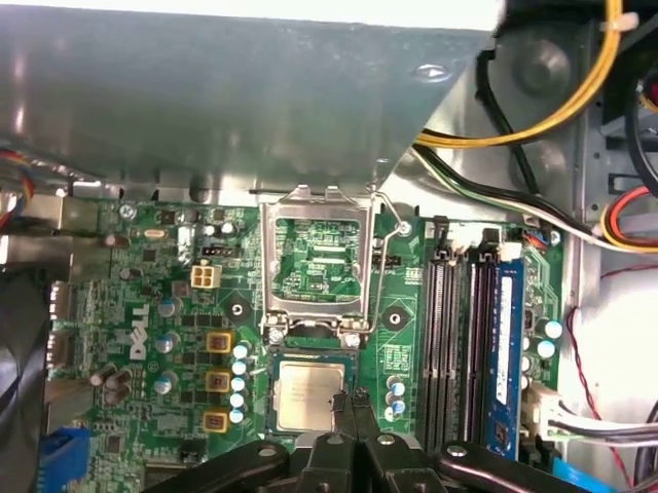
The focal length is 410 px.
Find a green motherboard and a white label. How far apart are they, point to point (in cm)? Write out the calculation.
Green motherboard: pixel (179, 298), depth ≈ 19.4 cm
White label: pixel (506, 282), depth ≈ 17.6 cm
Gap in the image plane ≈ 14.9 cm
Depth gap = 19.4 − 17.6 = 1.8 cm
Straight-line distance = √(gap in the image plane² + depth gap²) = √(14.9² + 1.8²) = 15.0 cm
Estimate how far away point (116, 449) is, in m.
0.191
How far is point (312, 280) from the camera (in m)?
0.195
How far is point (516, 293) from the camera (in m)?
0.167
